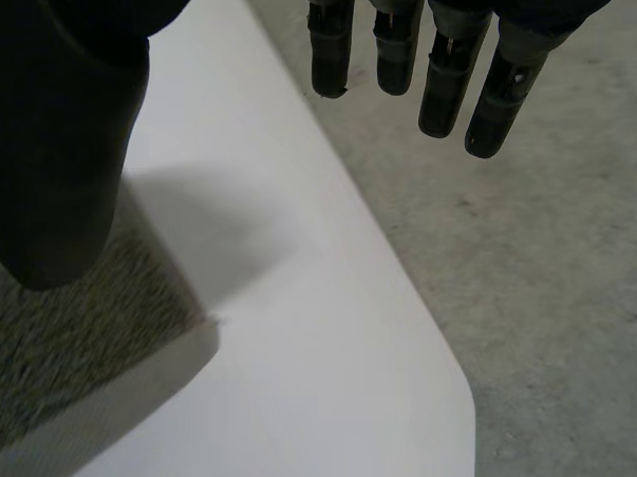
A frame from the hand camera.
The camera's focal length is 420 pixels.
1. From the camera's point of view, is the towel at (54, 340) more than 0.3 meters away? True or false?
false
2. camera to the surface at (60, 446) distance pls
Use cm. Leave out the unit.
14.6
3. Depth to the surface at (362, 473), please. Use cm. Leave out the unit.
27.7
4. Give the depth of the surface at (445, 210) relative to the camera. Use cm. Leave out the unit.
51.4
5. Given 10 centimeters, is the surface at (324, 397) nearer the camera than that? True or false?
false
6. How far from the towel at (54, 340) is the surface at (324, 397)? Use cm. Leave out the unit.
17.4
